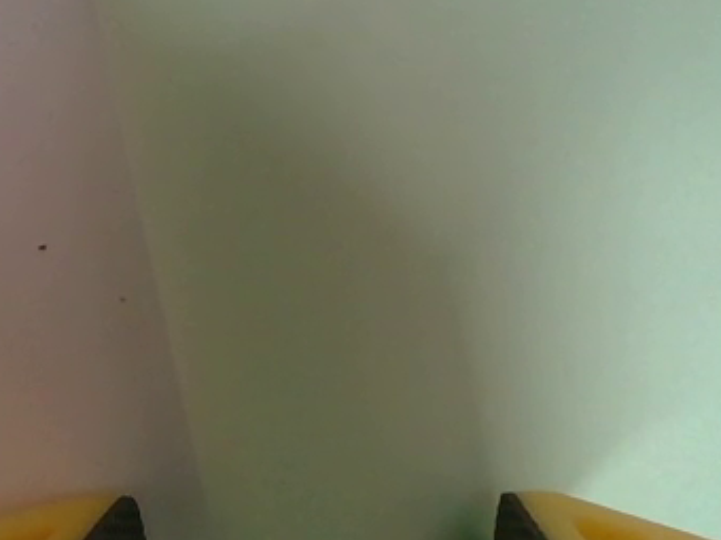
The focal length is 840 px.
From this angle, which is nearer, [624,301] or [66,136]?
[66,136]

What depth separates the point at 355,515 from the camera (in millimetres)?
100

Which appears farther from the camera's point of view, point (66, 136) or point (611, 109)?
point (611, 109)

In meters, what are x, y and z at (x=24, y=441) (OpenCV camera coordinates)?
(-0.035, 0.018, 0.086)

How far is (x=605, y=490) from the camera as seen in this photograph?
115 mm

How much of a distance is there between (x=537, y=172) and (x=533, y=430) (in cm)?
3.2

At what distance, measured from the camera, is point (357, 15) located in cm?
8.9

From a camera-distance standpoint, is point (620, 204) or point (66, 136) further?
point (620, 204)

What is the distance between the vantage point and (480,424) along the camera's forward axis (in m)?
0.105

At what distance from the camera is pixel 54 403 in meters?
0.087

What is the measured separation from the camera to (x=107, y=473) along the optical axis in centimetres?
9.0

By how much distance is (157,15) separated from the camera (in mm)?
81

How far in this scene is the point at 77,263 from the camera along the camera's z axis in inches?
3.34

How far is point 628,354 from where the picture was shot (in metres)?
0.112

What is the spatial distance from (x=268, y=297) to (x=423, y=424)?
25 millimetres

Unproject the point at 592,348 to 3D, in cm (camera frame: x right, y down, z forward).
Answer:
(2.9, 1.0, 11.0)

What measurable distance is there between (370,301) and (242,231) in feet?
0.056

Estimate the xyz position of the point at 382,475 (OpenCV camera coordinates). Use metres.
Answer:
(0.002, 0.024, 0.100)

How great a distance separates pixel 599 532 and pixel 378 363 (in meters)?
0.029

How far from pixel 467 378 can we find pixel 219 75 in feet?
0.152

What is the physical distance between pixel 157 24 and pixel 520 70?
0.139ft
